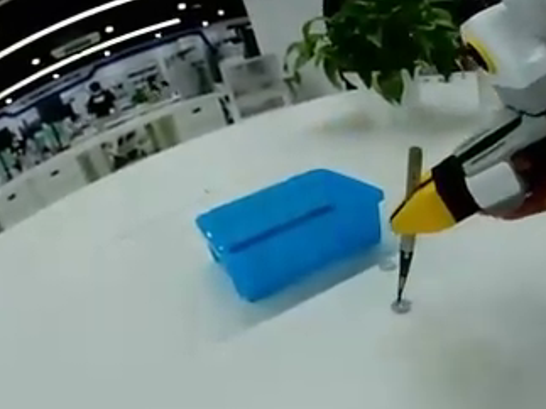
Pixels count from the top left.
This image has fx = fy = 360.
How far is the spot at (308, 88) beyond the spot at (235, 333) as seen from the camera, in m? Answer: The spot at (308, 88) is 2.721 meters farther back.
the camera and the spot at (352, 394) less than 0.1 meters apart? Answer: No
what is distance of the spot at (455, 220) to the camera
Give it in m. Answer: 0.203 meters from the camera.
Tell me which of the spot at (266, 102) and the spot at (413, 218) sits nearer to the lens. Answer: The spot at (413, 218) sits closer.
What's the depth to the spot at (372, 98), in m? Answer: 1.088 meters.
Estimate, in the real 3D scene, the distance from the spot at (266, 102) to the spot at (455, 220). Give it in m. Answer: 2.803 meters or so.
